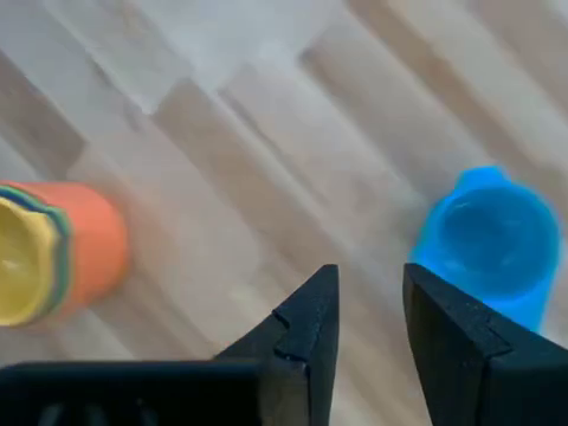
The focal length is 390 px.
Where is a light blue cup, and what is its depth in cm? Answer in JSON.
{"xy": [488, 246], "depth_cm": 20.4}
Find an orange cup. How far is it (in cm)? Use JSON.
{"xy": [98, 244], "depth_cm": 22.7}
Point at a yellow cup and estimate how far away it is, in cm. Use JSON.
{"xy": [6, 237], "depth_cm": 21.6}
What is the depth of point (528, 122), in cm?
21.4
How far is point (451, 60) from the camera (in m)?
0.216
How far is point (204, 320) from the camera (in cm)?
26.1
